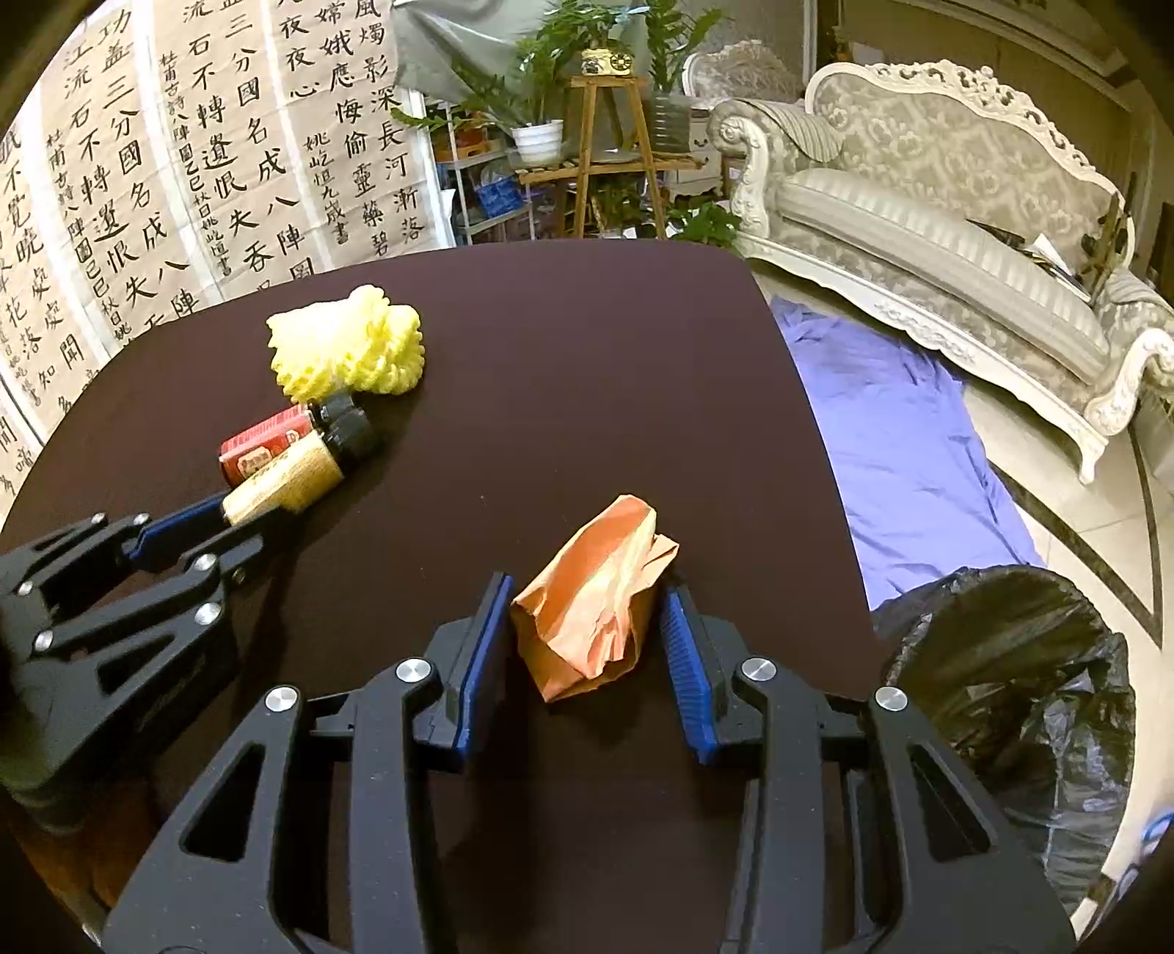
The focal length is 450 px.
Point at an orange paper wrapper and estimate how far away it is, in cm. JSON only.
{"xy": [580, 621], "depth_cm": 10.6}
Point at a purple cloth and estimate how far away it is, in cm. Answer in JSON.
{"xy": [927, 508], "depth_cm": 83.4}
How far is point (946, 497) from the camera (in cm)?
84.5
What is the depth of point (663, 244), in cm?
29.5
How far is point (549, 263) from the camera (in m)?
0.280
